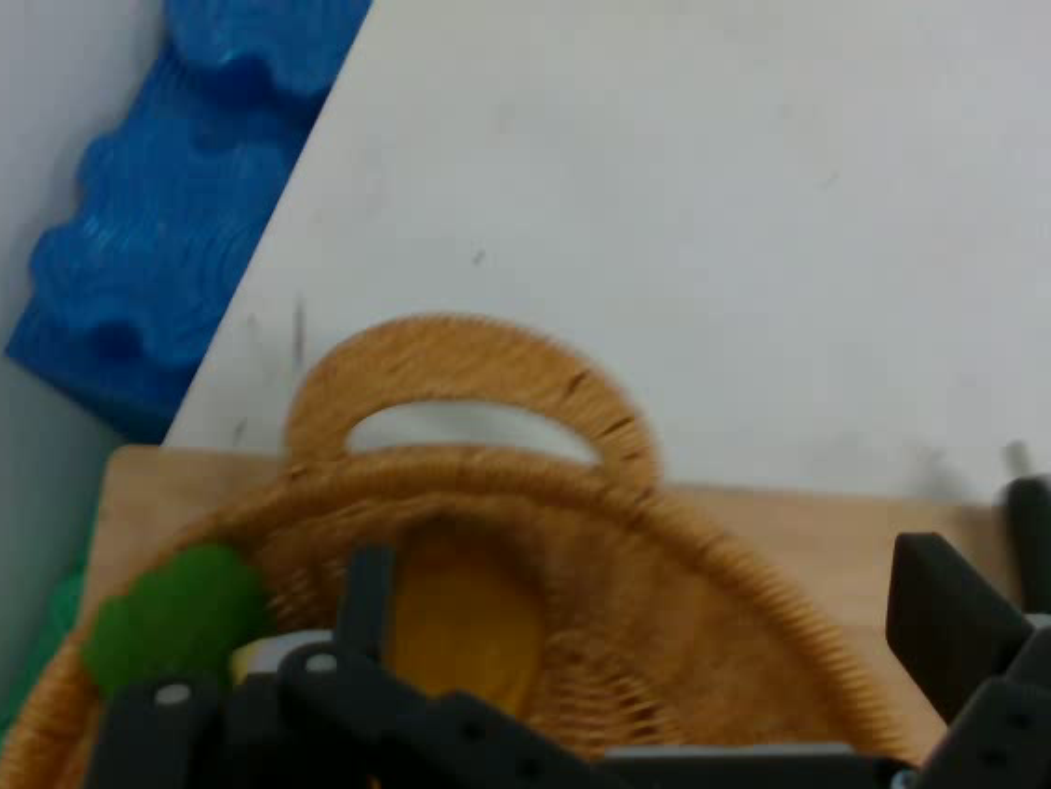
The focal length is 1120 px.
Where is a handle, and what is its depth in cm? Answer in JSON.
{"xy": [415, 358], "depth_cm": 29.6}
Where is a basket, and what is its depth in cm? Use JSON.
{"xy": [681, 642], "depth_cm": 35.6}
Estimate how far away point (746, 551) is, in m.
0.315
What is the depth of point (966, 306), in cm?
42.1
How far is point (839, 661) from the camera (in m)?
0.304
